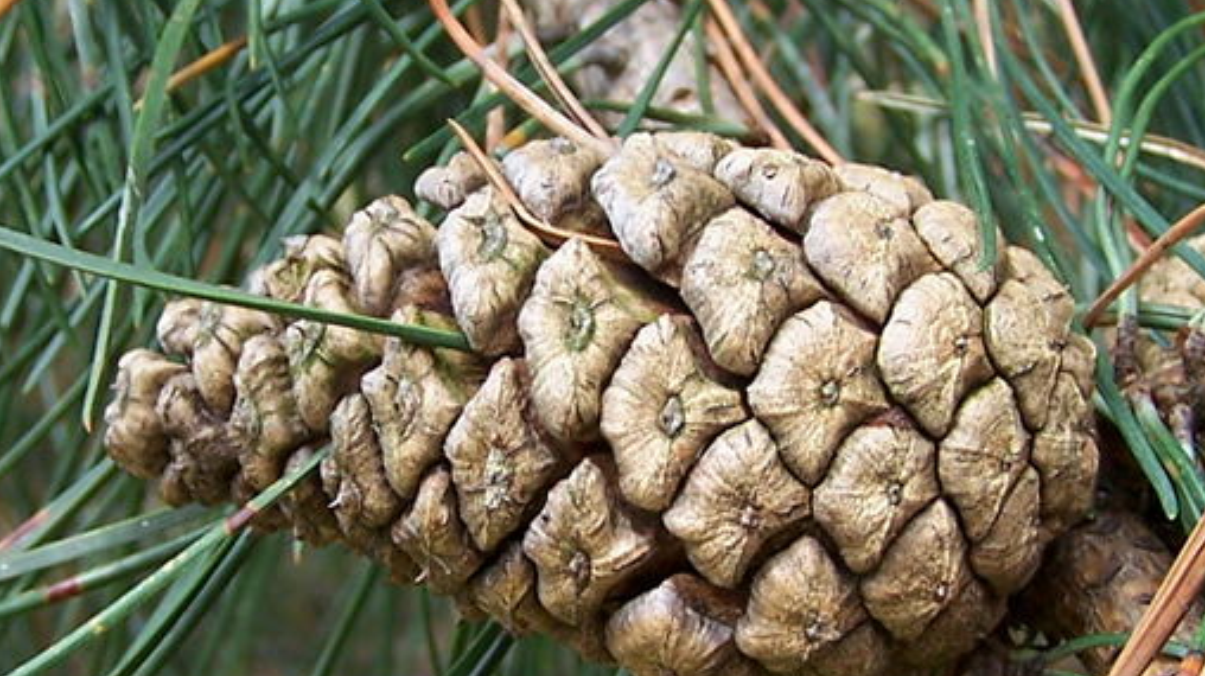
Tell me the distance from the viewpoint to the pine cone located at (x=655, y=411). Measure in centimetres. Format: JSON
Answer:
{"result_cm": 18.5}
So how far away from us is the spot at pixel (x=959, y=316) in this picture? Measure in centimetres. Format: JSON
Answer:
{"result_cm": 18.7}
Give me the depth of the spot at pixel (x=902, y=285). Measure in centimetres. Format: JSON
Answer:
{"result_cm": 18.9}
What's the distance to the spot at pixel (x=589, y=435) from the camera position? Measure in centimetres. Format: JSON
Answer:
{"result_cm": 18.7}
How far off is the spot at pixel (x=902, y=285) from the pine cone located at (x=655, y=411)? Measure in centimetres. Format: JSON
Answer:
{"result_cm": 1.8}
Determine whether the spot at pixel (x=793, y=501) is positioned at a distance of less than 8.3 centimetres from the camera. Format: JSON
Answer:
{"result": false}
